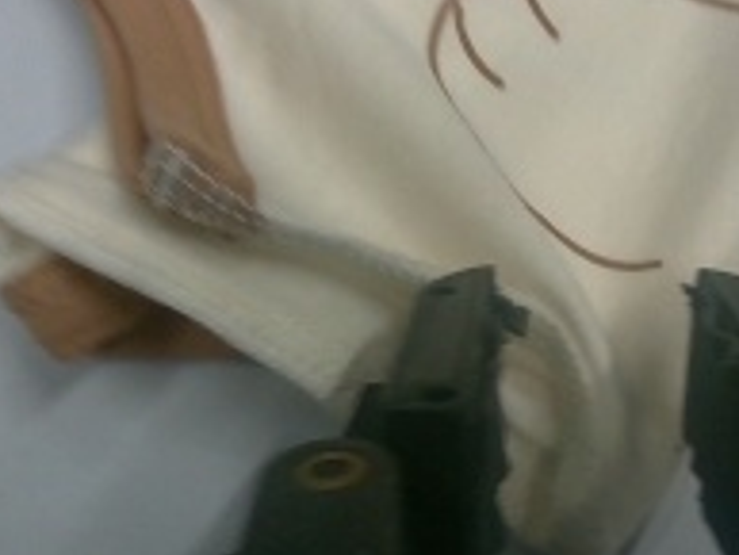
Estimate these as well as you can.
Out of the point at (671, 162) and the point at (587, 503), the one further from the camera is the point at (671, 162).
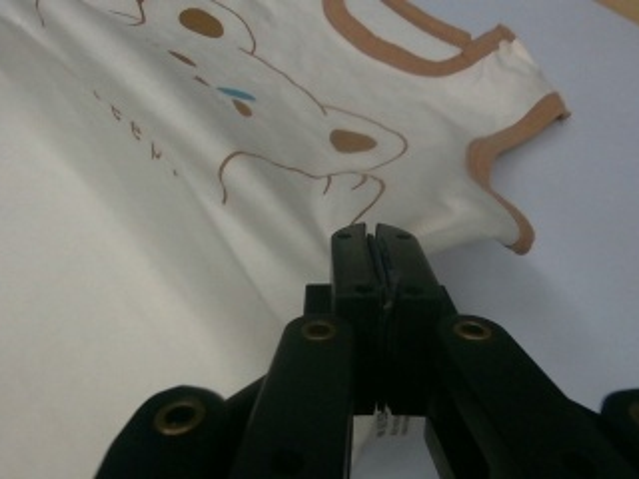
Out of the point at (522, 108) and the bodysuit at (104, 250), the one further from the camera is the point at (522, 108).
